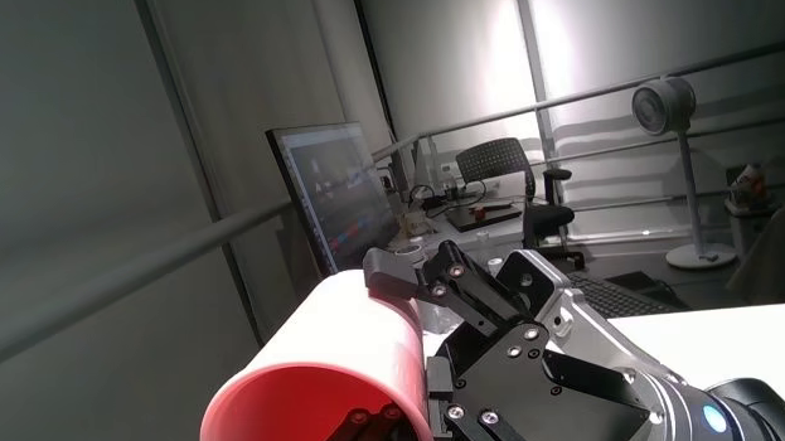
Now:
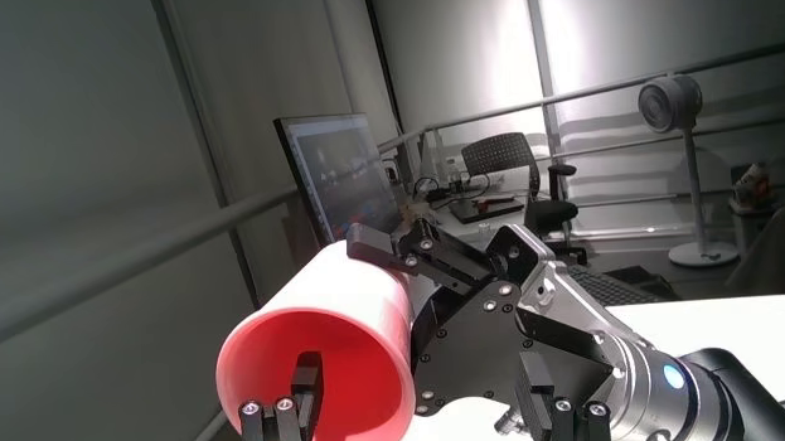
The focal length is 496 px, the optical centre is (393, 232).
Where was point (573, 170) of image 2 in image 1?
[569, 175]
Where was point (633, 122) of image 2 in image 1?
[627, 125]
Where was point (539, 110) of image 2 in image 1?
[533, 115]
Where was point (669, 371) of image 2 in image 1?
[710, 411]
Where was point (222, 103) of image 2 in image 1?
[213, 115]
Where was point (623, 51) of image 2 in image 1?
[615, 54]
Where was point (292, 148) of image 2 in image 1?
[286, 159]
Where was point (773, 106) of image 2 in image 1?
[765, 107]
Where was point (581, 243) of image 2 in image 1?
[578, 248]
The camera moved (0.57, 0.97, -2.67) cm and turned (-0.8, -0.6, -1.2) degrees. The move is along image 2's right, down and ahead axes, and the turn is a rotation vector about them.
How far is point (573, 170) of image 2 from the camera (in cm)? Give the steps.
Same point in image 1: (569, 175)
Lens distortion: small
With the camera's turn undone = (569, 175) rotated by (0.8, 0.6, 1.2) degrees = (576, 172)
Disparity in x = 576 − 573 = 3 px, too small to triangulate
Depth ≈ 277.8 cm
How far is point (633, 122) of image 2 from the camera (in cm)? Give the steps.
Same point in image 1: (627, 125)
Lens distortion: small
With the camera's turn undone = (627, 125) rotated by (0.8, 0.6, 1.2) degrees = (636, 122)
Disparity in x = 636 − 633 = 3 px, too small to triangulate
Depth ≈ 285.9 cm
